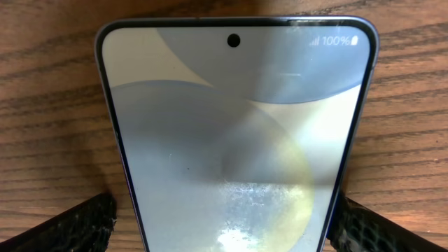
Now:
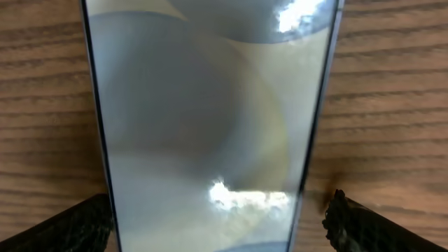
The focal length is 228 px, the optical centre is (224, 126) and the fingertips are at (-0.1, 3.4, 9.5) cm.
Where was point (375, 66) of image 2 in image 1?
[406, 109]
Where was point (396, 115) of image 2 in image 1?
[426, 152]
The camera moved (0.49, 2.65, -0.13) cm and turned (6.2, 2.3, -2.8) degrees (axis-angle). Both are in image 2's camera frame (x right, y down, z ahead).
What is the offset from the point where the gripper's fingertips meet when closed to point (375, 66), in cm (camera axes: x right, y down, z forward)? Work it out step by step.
Same point in image 1: (406, 109)
Lens distortion: small
Without the rotation = (406, 109) rotated by (-6.2, -2.3, 2.8) degrees = (391, 142)
Shift in y = 142 − 66 = 76 px
Pixels from centre = 142 − 126 = 16 px
Depth = (focal length × move down − pixels from centre × move ahead) / shift = (228 × 2.65 − 16 × (-0.13)) / 76 = (604.2 − (-2.08)) / 76 = 606.28 / 76 = 8.0 cm
Right of the camera = (x − centre x) × depth / focal length = (375 − 224) × 8.0 / 228 = 5.3 cm
Down from the camera = (y − centre y) × depth / focal length = (66 − 126) × 8.0 / 228 = -2.1 cm
From the fingertips = (right, down, depth) − fingertips = (5.3, -2.1, 8.0) − (-0.1, 3.4, 9.5) = (5.4, -5.5, -1.5) cm
Between the fingers? no
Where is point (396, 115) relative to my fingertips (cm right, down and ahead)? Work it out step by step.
Same point in image 1: (426, 152)
Lens distortion: small
Without the rotation = (426, 152) rotated by (-6.2, -2.3, 2.8) degrees = (412, 186)
Shift in y = 186 − 115 = 71 px
Pixels from centre = 186 − 126 = 60 px
Depth = (focal length × move down − pixels from centre × move ahead) / shift = (228 × 2.65 − 60 × (-0.13)) / 71 = (604.2 − (-7.8)) / 71 = 612 / 71 = 8.6 cm
Right of the camera = (x − centre x) × depth / focal length = (396 − 224) × 8.6 / 228 = 6.5 cm
Down from the camera = (y − centre y) × depth / focal length = (115 − 126) × 8.6 / 228 = -0.4 cm
From the fingertips = (right, down, depth) − fingertips = (6.5, -0.4, 8.6) − (-0.1, 3.4, 9.5) = (6.6, -3.8, -0.9) cm
Between the fingers? no
